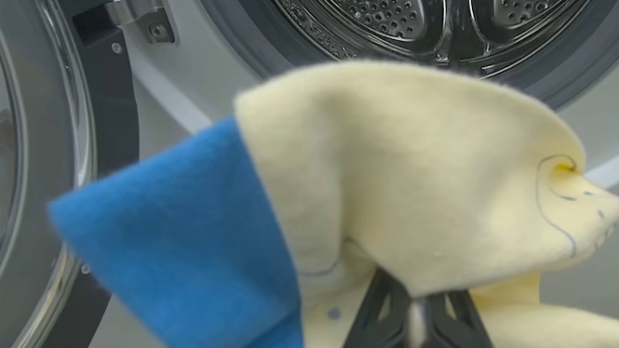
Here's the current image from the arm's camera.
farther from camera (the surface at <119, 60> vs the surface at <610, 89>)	the surface at <119, 60>
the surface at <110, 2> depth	332 millimetres
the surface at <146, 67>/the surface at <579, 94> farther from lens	the surface at <146, 67>
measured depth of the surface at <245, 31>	353 millimetres
